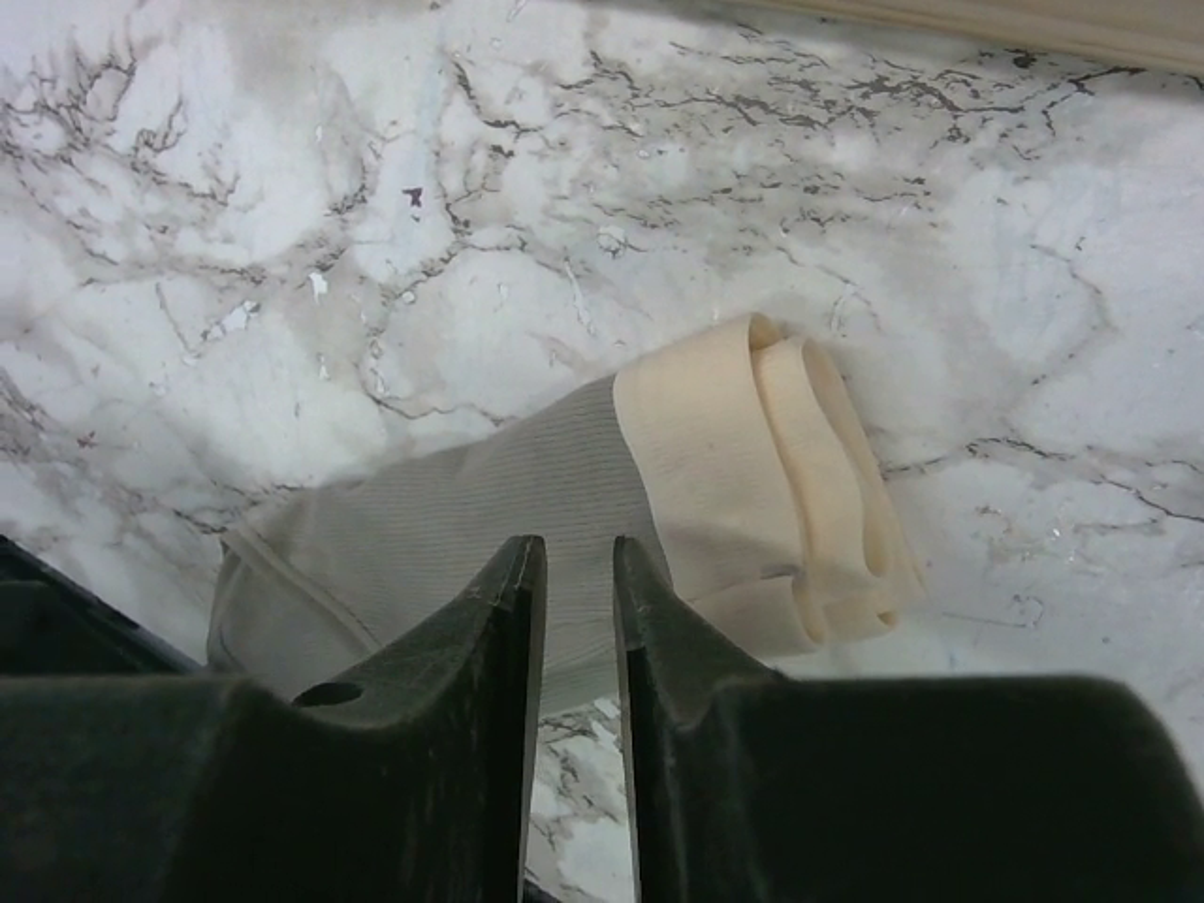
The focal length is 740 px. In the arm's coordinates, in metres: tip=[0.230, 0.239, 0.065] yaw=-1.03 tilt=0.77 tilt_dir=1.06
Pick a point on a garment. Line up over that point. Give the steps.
Garment: pixel (721, 452)
Spot straight below the gripper: (672, 490)
Error right in the picture: about 0.022 m
Error up in the picture: about 0.018 m
Picture right, in the arm's axes = (cos(yaw), sin(yaw)) = (cos(-1.03), sin(-1.03)) = (0.515, -0.857)
Picture up, in the arm's axes = (-sin(yaw), cos(yaw)) = (0.857, 0.515)
Move = error right * picture right + error up * picture up = 0.022 * (0.515, -0.857) + 0.018 * (0.857, 0.515) = (0.027, -0.010) m
Target = tip + move = (0.230, 0.239) + (0.027, -0.010) = (0.257, 0.229) m
Distance to move = sqrt(0.027^2 + (-0.010)^2) = 0.029 m
Lined up already (within 0.02 m)? 0.029 >= 0.02, so no
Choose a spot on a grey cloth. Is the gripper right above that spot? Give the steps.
Grey cloth: pixel (328, 574)
Spot straight below the gripper: (672, 490)
Error right in the picture: about -0.113 m
Error up in the picture: about -0.037 m
Picture right, in the arm's axes = (cos(yaw), sin(yaw)) = (cos(-1.03), sin(-1.03)) = (0.515, -0.857)
Picture up, in the arm's axes = (-sin(yaw), cos(yaw)) = (0.857, 0.515)
Move = error right * picture right + error up * picture up = -0.113 * (0.515, -0.857) + (-0.037) * (0.857, 0.515) = (-0.090, 0.078) m
Target = tip + move = (0.230, 0.239) + (-0.090, 0.078) = (0.140, 0.317) m
Distance to move = sqrt((-0.090)^2 + 0.078^2) = 0.119 m
Lined up (within 0.02 m)? 0.119 >= 0.02, so no
